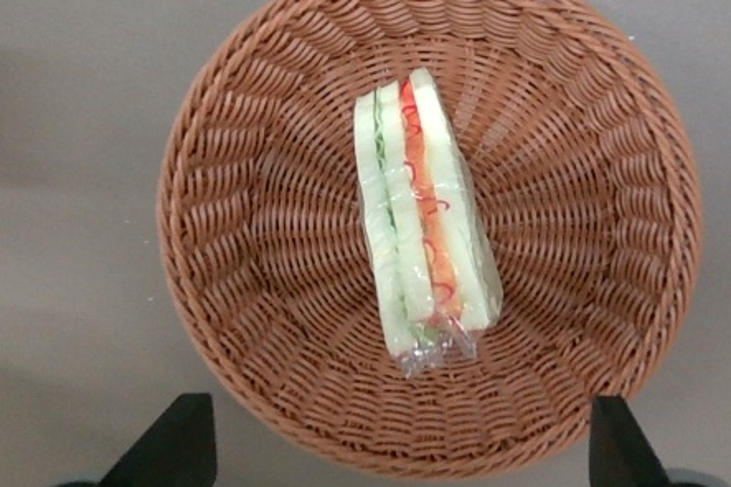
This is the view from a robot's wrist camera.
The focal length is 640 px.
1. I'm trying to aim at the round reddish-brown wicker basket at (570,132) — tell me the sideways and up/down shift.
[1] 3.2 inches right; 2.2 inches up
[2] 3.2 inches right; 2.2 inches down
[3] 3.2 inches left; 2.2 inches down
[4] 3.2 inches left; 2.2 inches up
[1] 3.2 inches right; 2.2 inches up
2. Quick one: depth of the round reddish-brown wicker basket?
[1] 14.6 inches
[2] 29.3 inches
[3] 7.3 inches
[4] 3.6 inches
[1] 14.6 inches
